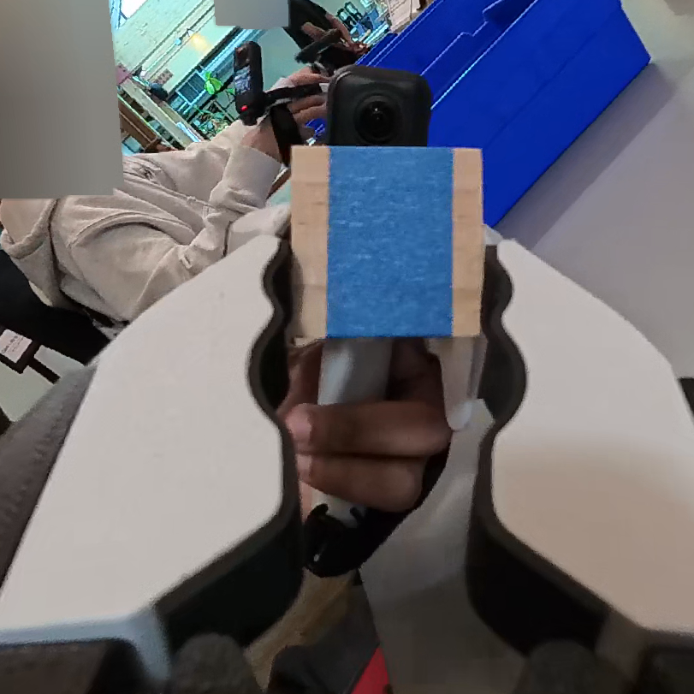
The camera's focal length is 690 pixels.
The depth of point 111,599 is 6.9 cm.
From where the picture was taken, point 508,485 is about 7.9 cm away.
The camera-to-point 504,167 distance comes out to 51.3 cm.
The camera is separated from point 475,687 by 24.2 cm.
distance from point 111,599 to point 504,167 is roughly 49.5 cm
